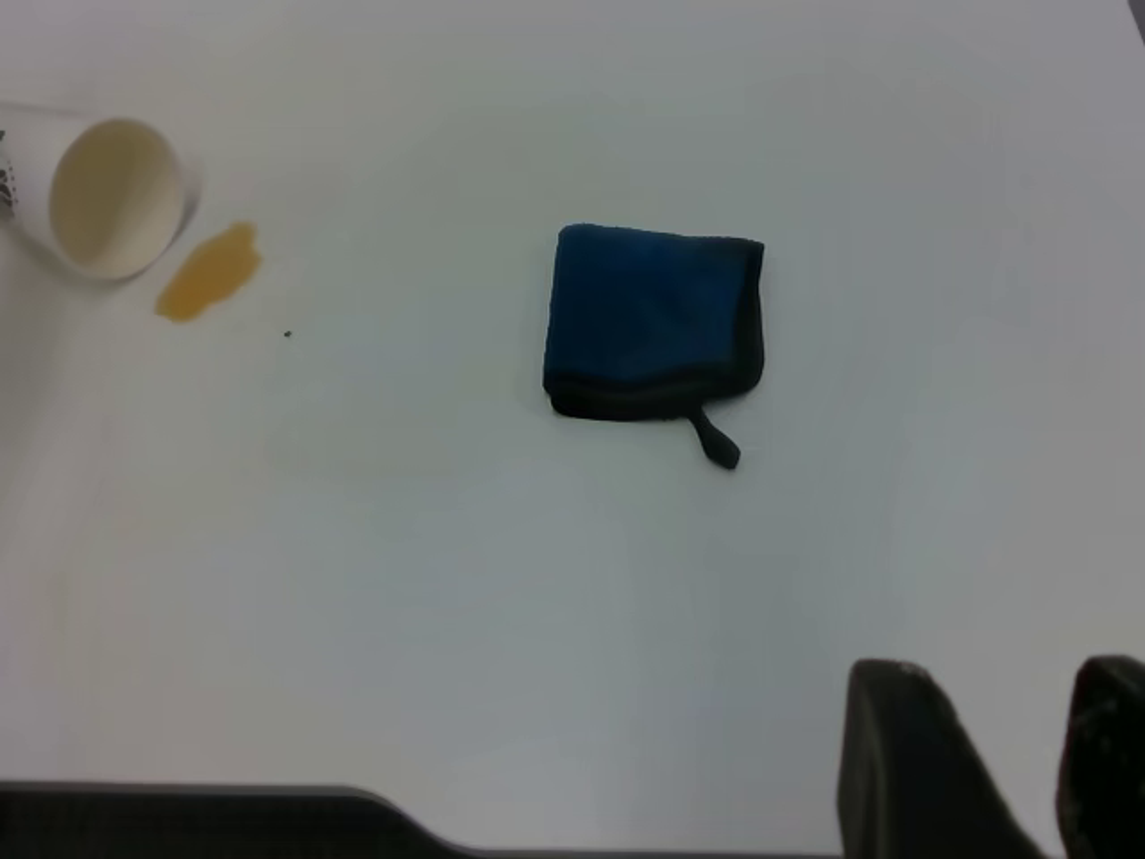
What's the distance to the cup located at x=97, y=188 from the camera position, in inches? 24.1 in
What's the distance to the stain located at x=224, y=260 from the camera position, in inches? 24.9 in
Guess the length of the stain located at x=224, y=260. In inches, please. 2.5 in
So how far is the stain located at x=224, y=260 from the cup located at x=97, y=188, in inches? 3.0 in
